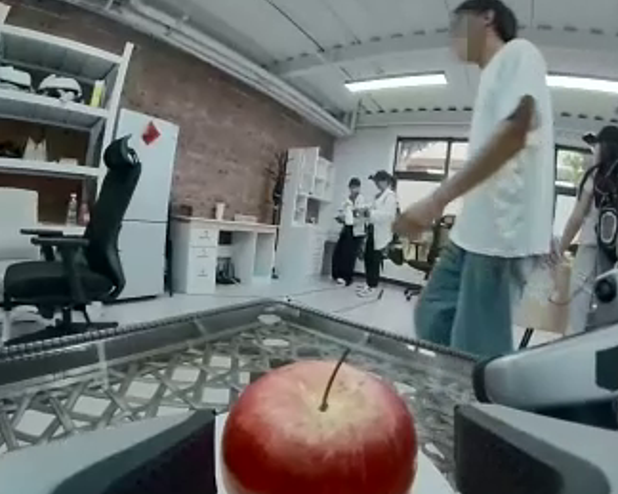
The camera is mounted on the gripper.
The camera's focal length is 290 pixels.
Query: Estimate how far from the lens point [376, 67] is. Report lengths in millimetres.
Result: 3389 millimetres.
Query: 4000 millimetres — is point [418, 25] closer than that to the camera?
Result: Yes.
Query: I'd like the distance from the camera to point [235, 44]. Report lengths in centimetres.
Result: 328.4 centimetres.
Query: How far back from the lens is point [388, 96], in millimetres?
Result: 4147 millimetres.
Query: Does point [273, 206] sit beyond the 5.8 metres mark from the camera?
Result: No.
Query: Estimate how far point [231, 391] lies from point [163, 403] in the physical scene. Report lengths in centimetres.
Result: 5.5 centimetres.
